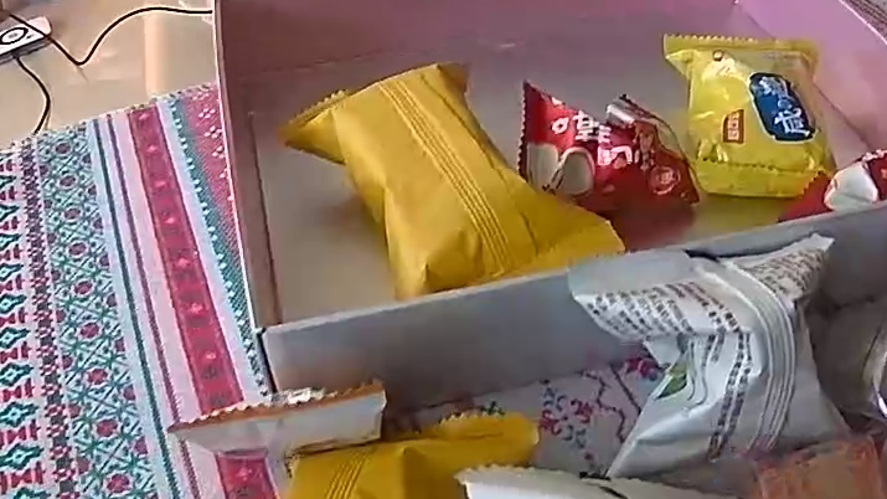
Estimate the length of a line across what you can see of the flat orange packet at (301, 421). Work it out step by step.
True span: about 4.9 cm
Edge pixels: (184, 442), (384, 407)
Span in the image = sqrt((384 - 184)^2 + (442 - 407)^2) = 203 px
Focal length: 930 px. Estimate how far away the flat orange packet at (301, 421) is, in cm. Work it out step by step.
Distance = focal length * true span / span in the image = 930 * 4.9 / 203 = 22.4 cm
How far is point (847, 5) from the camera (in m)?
0.33
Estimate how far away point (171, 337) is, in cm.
31.0
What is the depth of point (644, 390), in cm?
27.1
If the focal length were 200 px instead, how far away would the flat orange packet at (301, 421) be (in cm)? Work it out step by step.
Distance = focal length * true span / span in the image = 200 * 4.9 / 203 = 4.8 cm
